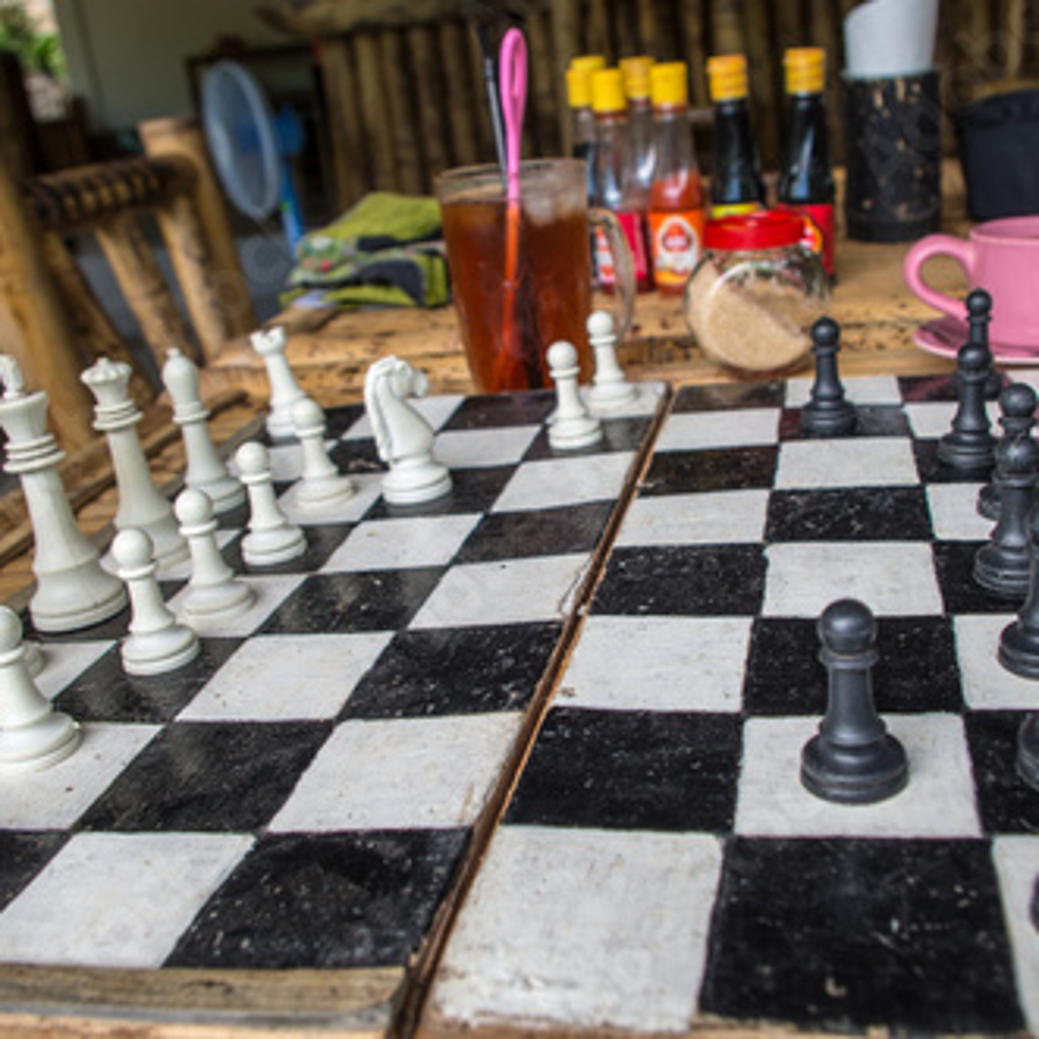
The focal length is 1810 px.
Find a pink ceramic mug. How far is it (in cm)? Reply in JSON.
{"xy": [1031, 268], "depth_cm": 91.9}
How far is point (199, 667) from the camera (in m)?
0.714
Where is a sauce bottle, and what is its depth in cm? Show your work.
Position in the image: (673, 183)
Edge pixels: (670, 64), (676, 293)
Size in the image = √((676 − 670)² + (293 − 64)²) = 229 px
True size ≈ 14.2 cm
Distance from the camera = focal length × true size ÷ size in the image = 1810 × 14.2 ÷ 229 = 112.2 cm
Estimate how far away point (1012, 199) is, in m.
1.216
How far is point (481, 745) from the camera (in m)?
0.636
